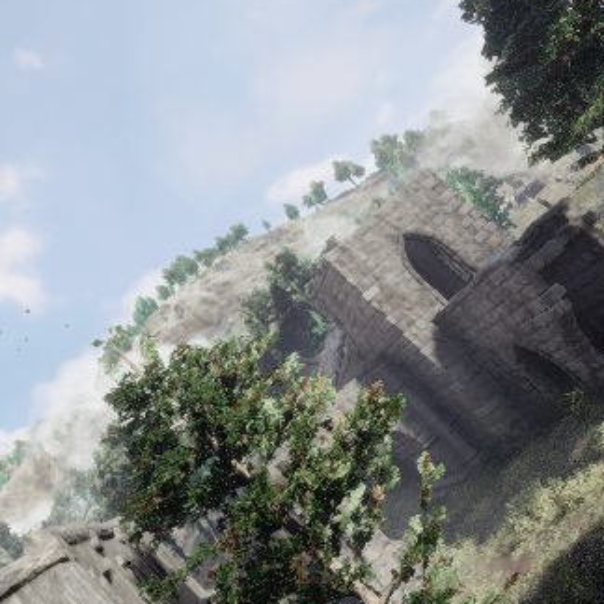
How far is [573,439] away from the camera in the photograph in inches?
734

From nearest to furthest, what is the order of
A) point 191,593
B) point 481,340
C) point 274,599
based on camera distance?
1. point 274,599
2. point 191,593
3. point 481,340

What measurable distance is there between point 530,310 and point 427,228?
7.13 m

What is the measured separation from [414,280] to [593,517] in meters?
11.4

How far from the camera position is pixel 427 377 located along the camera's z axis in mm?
24096

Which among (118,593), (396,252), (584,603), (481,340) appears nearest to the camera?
(118,593)

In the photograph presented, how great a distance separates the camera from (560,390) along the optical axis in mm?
20933

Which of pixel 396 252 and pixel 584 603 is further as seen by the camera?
pixel 396 252

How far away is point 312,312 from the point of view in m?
60.8

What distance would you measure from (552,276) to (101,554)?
17.9 meters

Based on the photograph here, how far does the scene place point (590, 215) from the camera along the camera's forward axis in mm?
19711

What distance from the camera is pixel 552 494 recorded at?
1717 cm

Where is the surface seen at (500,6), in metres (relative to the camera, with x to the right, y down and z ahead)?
(4.79, -7.34, 16.40)

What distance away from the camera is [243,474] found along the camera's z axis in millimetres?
11056

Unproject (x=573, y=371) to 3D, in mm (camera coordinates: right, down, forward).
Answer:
(7826, 2175, 19126)

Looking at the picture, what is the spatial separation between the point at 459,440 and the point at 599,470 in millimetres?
8741

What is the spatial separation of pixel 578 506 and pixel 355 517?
22.0 feet

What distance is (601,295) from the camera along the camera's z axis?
69.4 feet

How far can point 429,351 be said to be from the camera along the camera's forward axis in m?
22.9

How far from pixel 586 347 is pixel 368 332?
8.97 m

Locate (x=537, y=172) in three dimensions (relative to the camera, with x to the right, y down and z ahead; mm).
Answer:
(24904, -13773, 70962)

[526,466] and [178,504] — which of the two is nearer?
[178,504]

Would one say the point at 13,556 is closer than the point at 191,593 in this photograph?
No
